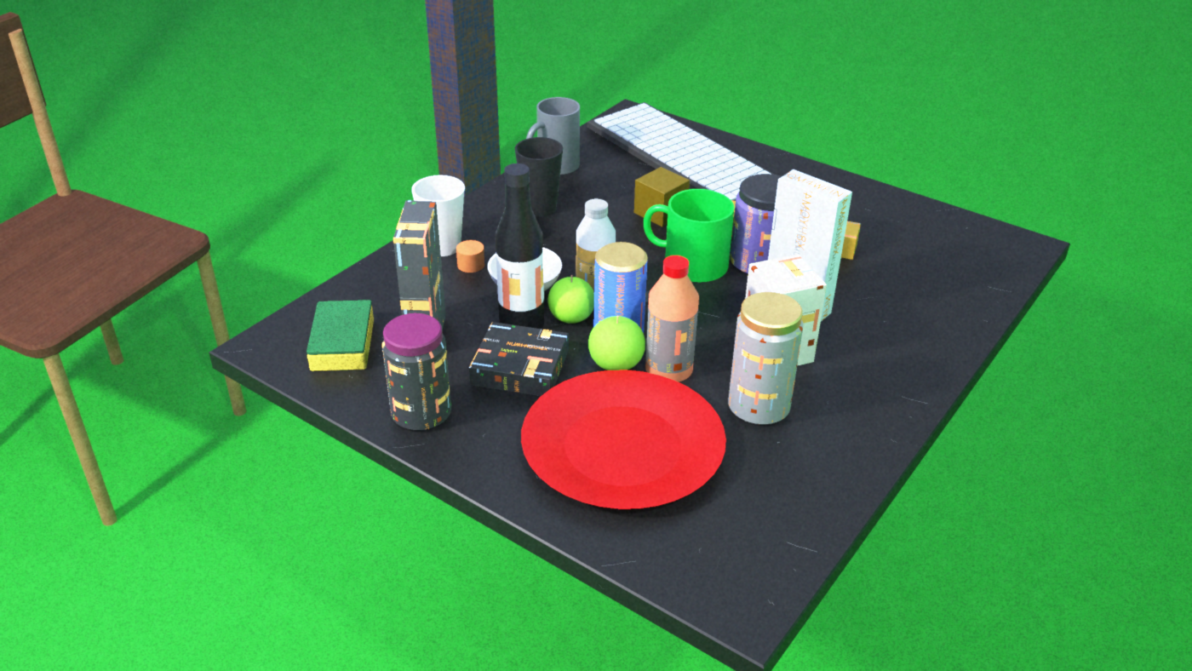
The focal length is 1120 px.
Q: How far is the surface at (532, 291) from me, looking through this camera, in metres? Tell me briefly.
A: About 1.43 m from the camera.
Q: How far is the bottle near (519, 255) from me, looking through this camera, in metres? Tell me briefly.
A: About 1.39 m from the camera.
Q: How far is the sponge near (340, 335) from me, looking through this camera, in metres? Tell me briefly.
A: About 1.41 m from the camera.
